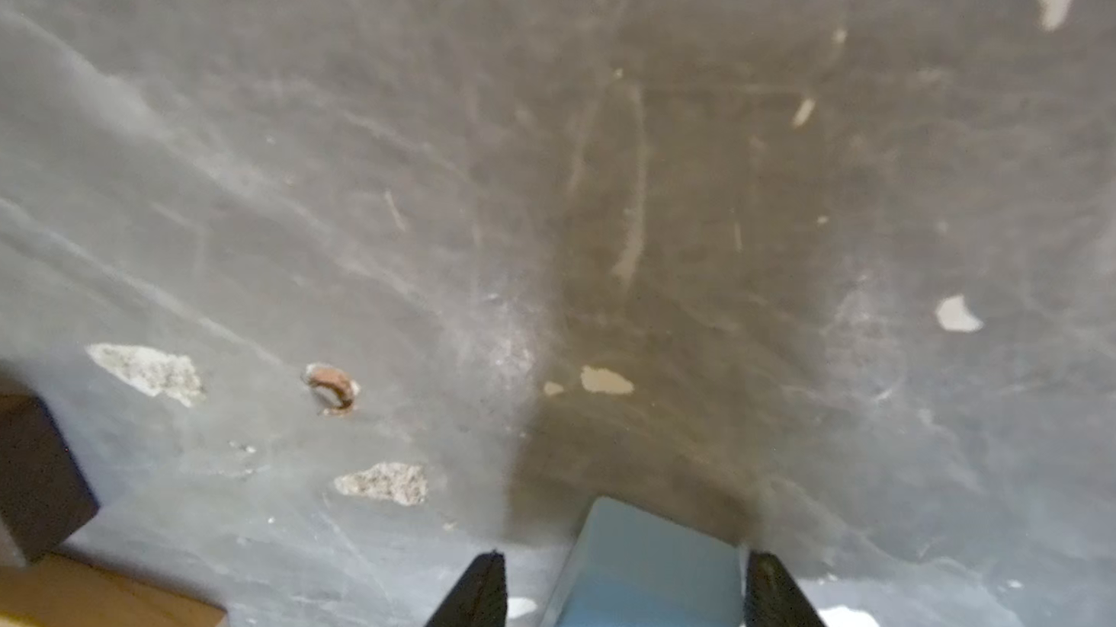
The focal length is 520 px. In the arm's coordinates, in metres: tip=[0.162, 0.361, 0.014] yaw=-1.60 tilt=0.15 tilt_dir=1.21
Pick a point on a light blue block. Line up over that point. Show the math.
Light blue block: at (642, 618)
Going straight down, the gripper lands at: (618, 582)
Error right in the image ≈ 0.005 m
Error up in the image ≈ 0.002 m
Image right, in the arm's axes = (cos(yaw), sin(yaw)) = (cos(-1.60), sin(-1.60)) = (-0.029, -1.000)
Image up, in the arm's axes = (-sin(yaw), cos(yaw)) = (1.000, -0.029)
Move = error right × image right + error up × image up = 0.005 × (-0.029, -1.000) + 0.002 × (1.000, -0.029) = (0.002, -0.005) m
New position = tip + move = (0.162, 0.361) + (0.002, -0.005) = (0.164, 0.356) m
Distance to move = √(0.002² + (-0.005)²) = 0.005 m
Already lined up (within 0.02 m)? 0.005 < 0.02, so yes
